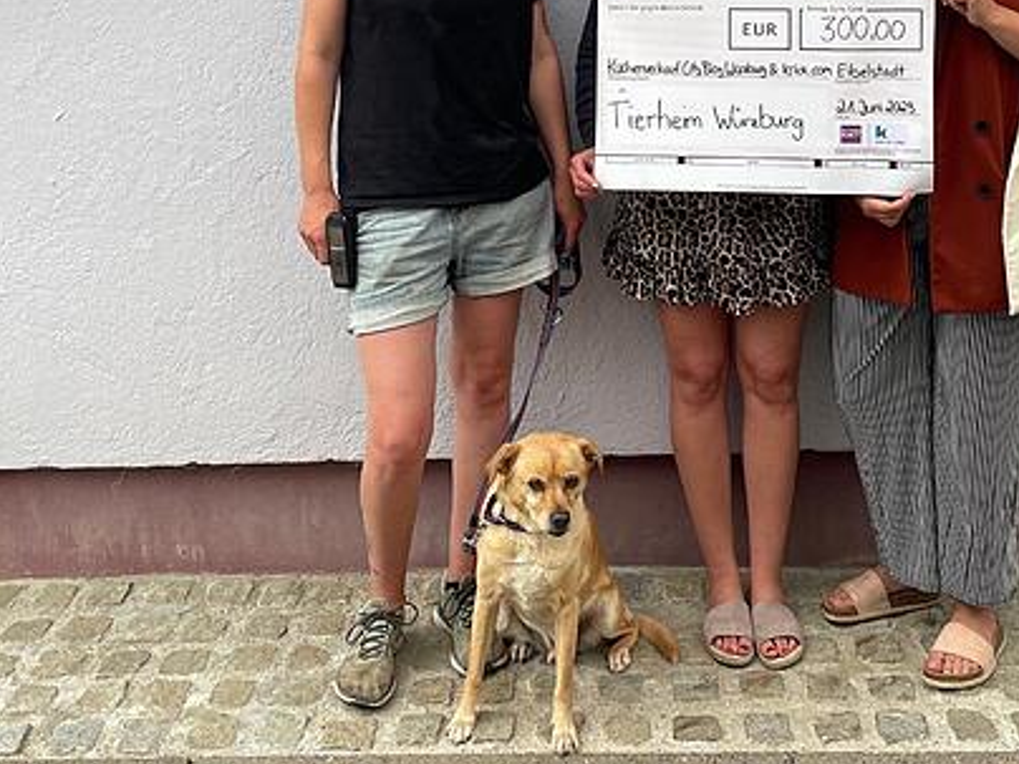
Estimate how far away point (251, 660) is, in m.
3.770
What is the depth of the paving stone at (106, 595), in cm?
413.7
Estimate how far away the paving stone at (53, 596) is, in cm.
410.9
